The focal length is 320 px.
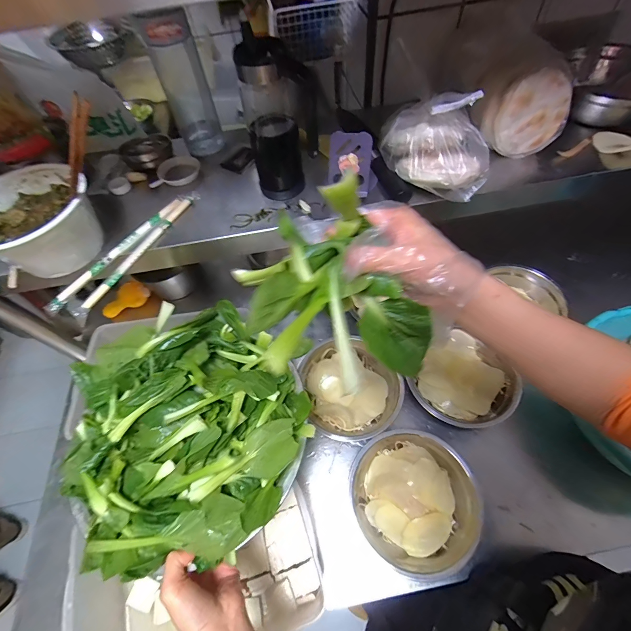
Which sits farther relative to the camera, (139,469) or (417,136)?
(417,136)

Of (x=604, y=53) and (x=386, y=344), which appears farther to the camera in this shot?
(x=604, y=53)

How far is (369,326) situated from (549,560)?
1.607ft

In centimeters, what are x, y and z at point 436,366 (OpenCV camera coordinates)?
(22.2, 9.3, 58.7)

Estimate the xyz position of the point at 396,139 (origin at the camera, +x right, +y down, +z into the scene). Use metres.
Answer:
(0.116, -0.253, 0.462)

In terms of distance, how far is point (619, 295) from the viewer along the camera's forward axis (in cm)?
71.5

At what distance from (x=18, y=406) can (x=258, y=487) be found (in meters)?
1.872

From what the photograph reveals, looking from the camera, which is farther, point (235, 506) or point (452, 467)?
point (452, 467)

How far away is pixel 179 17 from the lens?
439 mm

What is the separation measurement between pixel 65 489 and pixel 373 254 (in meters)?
0.441

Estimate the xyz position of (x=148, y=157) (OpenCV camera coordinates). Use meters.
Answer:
(-0.287, -0.271, 0.551)

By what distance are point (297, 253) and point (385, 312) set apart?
9.2 centimetres

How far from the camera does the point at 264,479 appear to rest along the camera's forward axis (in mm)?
364

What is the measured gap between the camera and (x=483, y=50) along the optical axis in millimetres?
523

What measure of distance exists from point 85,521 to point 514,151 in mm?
765

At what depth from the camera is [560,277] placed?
725mm

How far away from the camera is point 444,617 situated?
0.421 meters

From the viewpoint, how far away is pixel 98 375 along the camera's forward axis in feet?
1.469

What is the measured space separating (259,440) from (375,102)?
0.672 metres

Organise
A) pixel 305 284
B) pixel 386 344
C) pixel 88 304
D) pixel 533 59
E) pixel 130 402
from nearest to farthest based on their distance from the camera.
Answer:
pixel 305 284
pixel 386 344
pixel 130 402
pixel 88 304
pixel 533 59

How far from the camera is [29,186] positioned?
45.5 cm

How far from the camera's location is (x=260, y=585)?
45.2cm

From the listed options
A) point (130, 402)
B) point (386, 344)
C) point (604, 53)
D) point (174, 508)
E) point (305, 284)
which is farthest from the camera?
point (604, 53)
